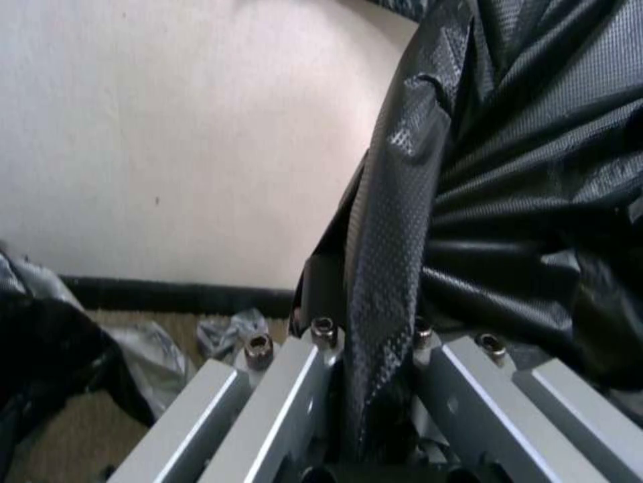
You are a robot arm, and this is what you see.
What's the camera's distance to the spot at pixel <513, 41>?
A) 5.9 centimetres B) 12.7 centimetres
B) 12.7 centimetres
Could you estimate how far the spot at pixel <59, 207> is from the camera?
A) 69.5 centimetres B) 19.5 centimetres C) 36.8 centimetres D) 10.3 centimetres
C) 36.8 centimetres
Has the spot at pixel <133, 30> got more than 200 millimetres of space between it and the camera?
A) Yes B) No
A) Yes
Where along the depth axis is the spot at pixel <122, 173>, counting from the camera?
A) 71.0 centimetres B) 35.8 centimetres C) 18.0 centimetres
B) 35.8 centimetres
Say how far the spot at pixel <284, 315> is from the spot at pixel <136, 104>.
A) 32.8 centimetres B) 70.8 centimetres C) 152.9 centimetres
A) 32.8 centimetres
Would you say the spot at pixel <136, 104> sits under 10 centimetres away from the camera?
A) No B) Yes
A) No
